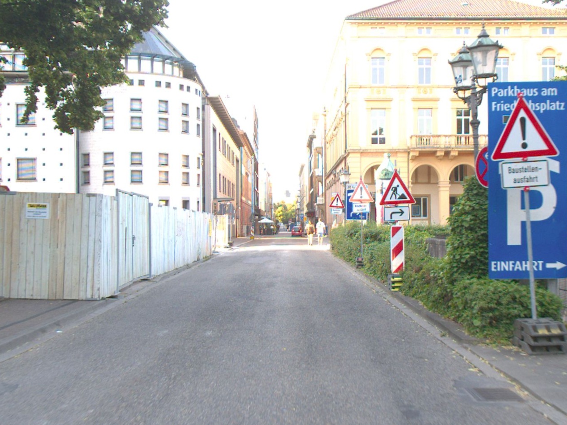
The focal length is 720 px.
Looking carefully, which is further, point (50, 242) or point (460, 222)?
point (50, 242)

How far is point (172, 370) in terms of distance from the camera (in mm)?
7577

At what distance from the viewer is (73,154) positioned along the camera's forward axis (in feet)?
166

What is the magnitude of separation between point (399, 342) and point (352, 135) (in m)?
50.8

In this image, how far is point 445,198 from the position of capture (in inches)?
2341

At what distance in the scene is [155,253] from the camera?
20.9 m

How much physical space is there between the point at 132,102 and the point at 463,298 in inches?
1731

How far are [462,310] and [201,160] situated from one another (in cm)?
4053

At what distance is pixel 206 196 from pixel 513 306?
50926 millimetres

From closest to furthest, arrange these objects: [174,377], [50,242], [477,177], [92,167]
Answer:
[174,377]
[477,177]
[50,242]
[92,167]

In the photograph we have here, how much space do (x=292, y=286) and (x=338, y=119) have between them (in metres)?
54.4

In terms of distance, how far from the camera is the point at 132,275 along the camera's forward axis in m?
17.9

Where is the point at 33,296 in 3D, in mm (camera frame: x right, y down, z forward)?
(-4902, 1569, 14250)

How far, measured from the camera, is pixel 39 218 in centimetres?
1428

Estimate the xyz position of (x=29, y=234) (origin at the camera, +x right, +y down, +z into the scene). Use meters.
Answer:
(-4.99, 0.42, 14.28)

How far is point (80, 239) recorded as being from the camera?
14.3m

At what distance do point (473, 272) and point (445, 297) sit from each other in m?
1.39

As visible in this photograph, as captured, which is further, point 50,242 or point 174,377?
point 50,242

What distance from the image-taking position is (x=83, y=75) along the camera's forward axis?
1678cm

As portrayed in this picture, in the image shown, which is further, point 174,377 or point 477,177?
point 477,177

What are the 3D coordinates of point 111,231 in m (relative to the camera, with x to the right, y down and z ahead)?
(-3.59, 0.38, 15.13)

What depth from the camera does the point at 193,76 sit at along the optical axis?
60756 millimetres

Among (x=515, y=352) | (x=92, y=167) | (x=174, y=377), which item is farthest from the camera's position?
(x=92, y=167)
